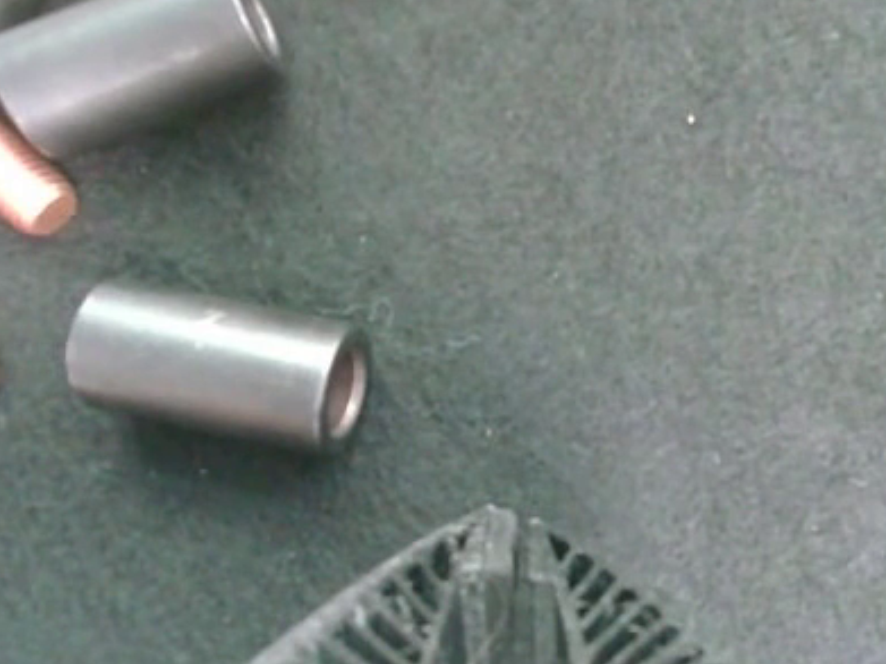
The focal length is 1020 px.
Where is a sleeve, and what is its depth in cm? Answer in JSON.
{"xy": [218, 363], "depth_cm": 13.4}
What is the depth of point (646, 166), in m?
0.148
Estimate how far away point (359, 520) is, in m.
0.144
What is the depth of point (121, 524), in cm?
14.3
